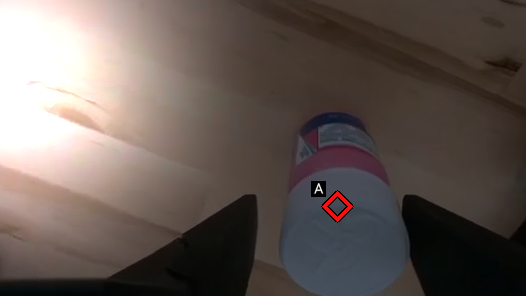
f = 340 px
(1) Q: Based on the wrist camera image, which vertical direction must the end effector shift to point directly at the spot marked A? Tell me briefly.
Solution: Head up to aim at the spot marked A.
